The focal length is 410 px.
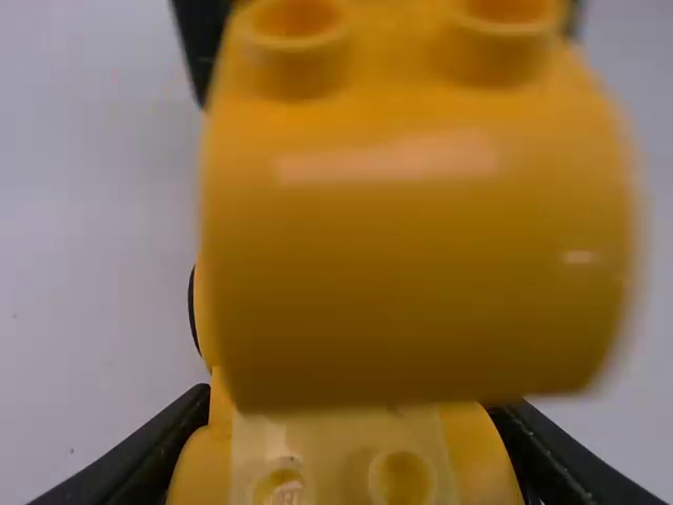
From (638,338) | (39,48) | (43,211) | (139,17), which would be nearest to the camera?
(638,338)

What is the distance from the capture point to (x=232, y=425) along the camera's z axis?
0.065 m

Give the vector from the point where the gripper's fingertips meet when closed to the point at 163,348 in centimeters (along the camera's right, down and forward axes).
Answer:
(-5.1, -0.9, 1.8)

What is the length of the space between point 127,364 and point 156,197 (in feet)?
0.209

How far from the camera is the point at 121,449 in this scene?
6.0 cm

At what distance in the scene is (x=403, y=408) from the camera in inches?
2.48

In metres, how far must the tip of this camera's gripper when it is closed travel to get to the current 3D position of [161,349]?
0.055

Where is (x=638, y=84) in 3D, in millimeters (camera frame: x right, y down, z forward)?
(133, -78, 184)

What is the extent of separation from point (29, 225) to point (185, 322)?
0.074 metres

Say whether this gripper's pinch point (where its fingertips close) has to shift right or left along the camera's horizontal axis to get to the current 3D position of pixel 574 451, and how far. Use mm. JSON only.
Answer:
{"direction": "right", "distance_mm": 33}

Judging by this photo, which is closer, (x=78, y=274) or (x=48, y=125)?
(x=78, y=274)

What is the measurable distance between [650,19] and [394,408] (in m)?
0.267

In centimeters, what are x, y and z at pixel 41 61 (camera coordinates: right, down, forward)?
(-15.5, -10.0, 20.8)

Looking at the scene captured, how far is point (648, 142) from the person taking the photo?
0.160 m

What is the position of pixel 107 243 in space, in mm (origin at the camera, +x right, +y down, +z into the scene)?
(-79, -4, 136)

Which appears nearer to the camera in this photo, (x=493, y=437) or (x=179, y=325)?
(x=493, y=437)

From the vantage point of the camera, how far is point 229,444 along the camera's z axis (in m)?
0.064

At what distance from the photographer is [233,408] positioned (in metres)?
0.070

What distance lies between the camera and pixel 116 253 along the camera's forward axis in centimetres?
13.3

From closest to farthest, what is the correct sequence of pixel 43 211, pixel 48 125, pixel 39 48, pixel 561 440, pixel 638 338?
pixel 561 440, pixel 638 338, pixel 43 211, pixel 48 125, pixel 39 48

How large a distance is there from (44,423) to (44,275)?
49 millimetres

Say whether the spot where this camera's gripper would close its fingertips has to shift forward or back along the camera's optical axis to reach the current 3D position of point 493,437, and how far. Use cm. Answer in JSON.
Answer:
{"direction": "back", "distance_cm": 2.9}

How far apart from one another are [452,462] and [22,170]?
0.603 feet

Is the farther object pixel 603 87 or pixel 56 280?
pixel 603 87

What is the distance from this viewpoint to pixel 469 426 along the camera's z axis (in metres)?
0.066

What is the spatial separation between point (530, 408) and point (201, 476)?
56 millimetres

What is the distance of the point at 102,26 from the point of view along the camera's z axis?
230mm
